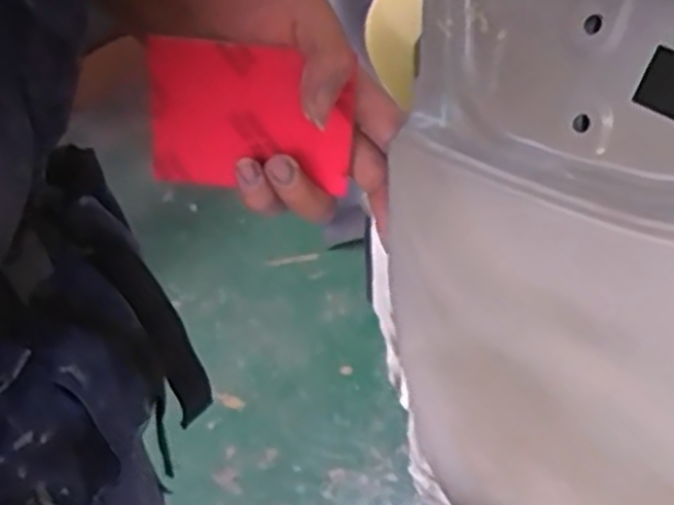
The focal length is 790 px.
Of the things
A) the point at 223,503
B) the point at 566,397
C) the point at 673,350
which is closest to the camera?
the point at 673,350

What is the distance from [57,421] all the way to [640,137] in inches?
13.49

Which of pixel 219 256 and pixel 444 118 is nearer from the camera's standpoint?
pixel 444 118

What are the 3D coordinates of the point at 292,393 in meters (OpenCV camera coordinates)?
(-0.087, 0.277, 1.553)

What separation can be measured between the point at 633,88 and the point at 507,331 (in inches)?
4.61

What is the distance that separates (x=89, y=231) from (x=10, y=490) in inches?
6.62

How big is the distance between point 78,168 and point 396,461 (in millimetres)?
1063

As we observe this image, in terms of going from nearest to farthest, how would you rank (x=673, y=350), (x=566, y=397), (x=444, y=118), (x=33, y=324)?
(x=673, y=350) → (x=566, y=397) → (x=444, y=118) → (x=33, y=324)

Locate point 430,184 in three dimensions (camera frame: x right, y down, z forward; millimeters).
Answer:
(43, -31, 364)

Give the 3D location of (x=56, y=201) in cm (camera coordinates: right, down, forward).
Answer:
(-17.0, -3.1, 47.9)

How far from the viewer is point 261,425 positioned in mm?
1513

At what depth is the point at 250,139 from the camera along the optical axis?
0.392 m

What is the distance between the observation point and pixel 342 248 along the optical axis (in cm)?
180.0

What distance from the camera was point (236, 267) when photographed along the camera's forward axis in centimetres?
176.0

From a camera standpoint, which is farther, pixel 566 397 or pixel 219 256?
pixel 219 256

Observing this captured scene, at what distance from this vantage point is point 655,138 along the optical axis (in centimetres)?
33.2

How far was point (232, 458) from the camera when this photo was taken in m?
1.450

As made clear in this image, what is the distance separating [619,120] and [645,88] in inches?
0.67

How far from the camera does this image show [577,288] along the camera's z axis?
12.04 inches

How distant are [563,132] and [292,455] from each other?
46.78 inches

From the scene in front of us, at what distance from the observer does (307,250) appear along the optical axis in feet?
5.912

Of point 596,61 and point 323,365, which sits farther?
point 323,365

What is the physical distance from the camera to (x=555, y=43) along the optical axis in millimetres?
360
